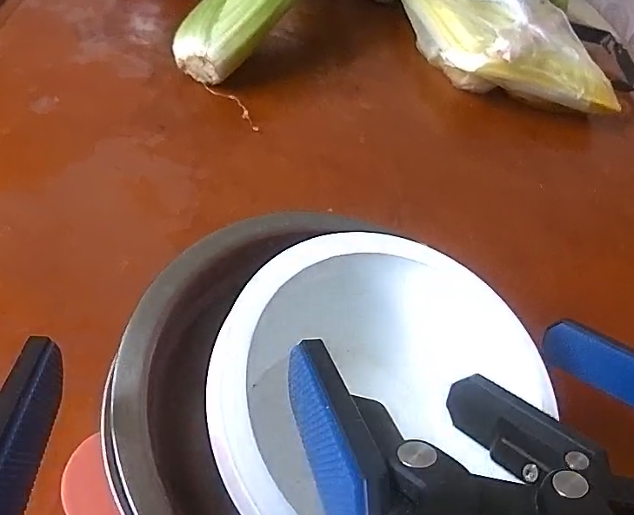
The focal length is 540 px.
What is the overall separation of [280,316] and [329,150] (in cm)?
20.2

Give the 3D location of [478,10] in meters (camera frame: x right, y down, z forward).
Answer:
(0.154, -0.210, 0.428)

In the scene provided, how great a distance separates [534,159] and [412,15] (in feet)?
0.556

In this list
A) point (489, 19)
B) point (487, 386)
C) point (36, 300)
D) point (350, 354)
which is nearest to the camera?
point (487, 386)

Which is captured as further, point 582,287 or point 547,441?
point 582,287

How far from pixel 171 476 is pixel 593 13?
0.979 m

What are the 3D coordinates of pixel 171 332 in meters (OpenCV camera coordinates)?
(-0.039, 0.021, 0.143)

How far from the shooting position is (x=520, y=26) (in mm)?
415

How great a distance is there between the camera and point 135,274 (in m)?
0.240

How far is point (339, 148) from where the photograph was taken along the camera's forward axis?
13.34 inches

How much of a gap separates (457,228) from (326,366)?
0.751 feet

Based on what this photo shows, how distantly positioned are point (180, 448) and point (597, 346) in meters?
0.151

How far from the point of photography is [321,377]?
109 mm

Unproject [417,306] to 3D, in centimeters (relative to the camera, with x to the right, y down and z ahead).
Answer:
(3.4, 1.6, 17.9)

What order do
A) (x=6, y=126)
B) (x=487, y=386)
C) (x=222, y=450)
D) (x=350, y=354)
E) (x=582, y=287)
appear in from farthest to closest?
(x=582, y=287)
(x=6, y=126)
(x=350, y=354)
(x=487, y=386)
(x=222, y=450)

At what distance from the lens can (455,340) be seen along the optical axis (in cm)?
17.8

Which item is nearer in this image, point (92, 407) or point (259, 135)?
point (92, 407)

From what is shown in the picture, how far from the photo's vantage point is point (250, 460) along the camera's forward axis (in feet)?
0.371

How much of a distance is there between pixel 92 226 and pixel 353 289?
0.147m

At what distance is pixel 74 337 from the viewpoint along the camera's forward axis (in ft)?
0.693

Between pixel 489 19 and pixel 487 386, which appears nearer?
pixel 487 386

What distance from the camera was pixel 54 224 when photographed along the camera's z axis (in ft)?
0.796

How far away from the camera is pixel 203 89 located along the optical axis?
1.120 feet
